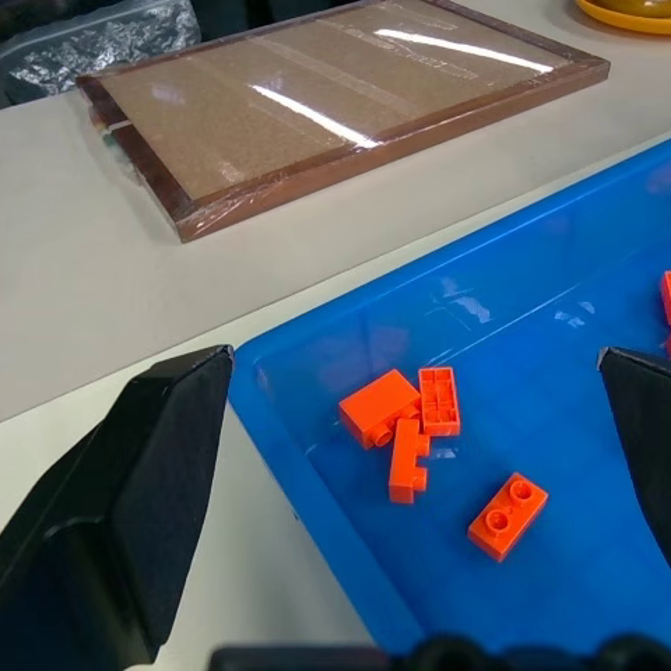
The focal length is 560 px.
Measured along its longest side, the orange block at 520,499 is about 29 mm.
The width across the orange block at 520,499 works out to 15 mm.
